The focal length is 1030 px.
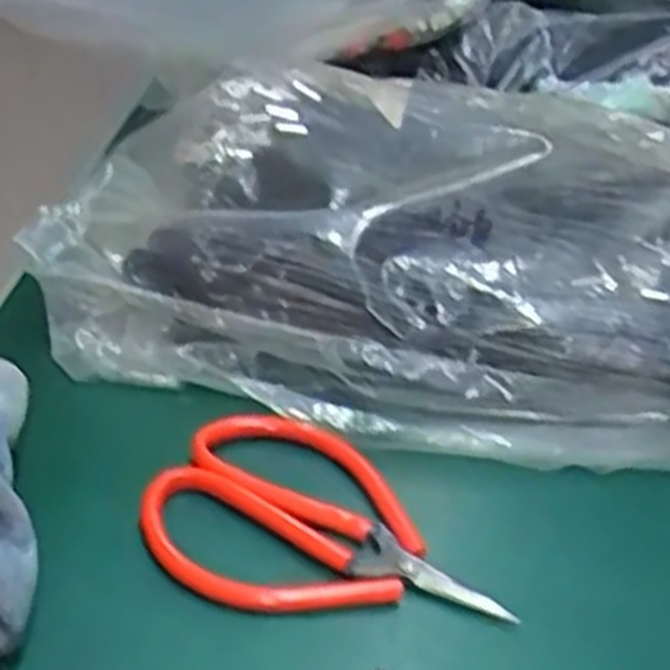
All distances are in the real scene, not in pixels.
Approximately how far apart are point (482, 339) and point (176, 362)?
0.106m

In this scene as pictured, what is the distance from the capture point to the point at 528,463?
0.348 metres

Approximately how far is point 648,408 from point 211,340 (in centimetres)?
15.6

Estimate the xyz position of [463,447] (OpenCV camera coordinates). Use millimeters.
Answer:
(44, 39, 352)

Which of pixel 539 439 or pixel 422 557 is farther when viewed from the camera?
pixel 539 439

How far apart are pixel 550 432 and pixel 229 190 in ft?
0.510

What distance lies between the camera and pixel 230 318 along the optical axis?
360 millimetres

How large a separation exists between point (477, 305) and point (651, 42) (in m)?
0.215

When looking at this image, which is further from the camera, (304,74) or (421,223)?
(304,74)

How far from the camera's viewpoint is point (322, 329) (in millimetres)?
358

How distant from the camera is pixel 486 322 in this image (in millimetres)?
351

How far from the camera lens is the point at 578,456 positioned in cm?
35.0

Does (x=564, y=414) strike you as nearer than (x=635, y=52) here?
Yes

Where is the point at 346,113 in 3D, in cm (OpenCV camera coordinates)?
(0.5, -8.9, 42.2)

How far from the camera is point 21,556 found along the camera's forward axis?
277 millimetres

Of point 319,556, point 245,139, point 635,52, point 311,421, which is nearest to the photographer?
point 319,556

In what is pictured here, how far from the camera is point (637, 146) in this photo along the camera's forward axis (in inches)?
17.45

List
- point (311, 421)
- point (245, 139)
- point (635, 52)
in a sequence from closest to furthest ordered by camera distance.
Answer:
point (311, 421) < point (245, 139) < point (635, 52)

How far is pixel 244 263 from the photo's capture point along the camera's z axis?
0.366 meters

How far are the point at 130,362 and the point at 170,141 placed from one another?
0.348 ft

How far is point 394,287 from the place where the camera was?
0.360 metres

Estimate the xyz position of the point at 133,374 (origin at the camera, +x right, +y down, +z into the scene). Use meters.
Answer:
(-0.070, 0.014, 0.365)

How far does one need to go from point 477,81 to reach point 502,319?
17.3 centimetres
